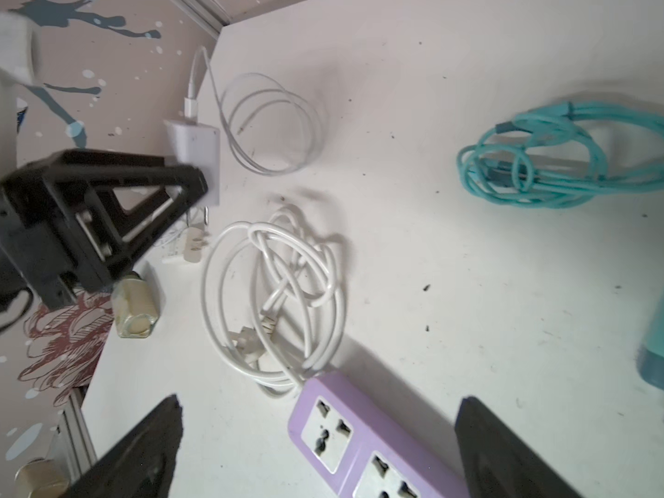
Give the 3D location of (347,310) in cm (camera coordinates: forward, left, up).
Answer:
(28.0, -1.3, -5.1)

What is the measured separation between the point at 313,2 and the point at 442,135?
292 mm

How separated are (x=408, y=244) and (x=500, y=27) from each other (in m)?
0.179

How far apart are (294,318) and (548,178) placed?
0.759ft

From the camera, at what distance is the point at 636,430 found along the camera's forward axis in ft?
0.548

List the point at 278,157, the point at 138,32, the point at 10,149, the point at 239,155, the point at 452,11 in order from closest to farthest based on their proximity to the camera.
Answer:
1. the point at 10,149
2. the point at 452,11
3. the point at 278,157
4. the point at 239,155
5. the point at 138,32

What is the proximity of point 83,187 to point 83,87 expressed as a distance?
48.2 centimetres

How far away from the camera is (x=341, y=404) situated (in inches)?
8.75

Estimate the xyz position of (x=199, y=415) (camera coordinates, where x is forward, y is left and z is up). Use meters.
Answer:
(0.364, 0.155, -0.180)

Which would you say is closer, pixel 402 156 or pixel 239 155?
pixel 402 156

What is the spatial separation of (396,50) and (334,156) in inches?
4.53

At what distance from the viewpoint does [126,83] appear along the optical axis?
1.724ft

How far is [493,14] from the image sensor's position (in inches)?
10.09

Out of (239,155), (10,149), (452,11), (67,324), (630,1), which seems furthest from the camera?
(67,324)

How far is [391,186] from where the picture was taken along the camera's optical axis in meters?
0.278

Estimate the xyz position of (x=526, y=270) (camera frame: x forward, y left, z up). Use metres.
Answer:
(0.208, -0.125, -0.012)

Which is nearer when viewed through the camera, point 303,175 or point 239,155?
point 303,175

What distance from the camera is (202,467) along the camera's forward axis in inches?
13.50

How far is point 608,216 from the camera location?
0.621ft

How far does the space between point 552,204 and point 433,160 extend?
94 mm

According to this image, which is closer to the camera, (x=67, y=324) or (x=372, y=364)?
(x=372, y=364)

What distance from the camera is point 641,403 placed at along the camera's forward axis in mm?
168

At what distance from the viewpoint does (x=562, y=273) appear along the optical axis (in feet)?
0.644
